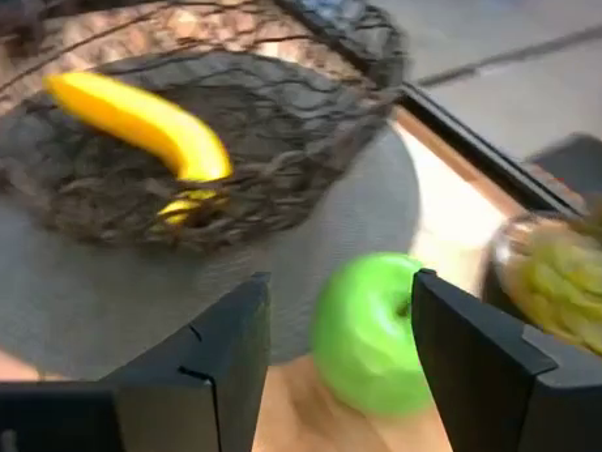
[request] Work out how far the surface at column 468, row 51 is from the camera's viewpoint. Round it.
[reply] around 87 in
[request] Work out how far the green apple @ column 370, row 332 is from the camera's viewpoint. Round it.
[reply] around 8 in
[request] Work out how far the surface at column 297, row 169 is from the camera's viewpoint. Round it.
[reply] around 8 in
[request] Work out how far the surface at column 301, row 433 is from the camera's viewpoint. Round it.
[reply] around 9 in
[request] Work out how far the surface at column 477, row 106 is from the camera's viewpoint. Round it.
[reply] around 75 in
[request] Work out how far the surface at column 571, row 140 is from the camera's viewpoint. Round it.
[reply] around 69 in
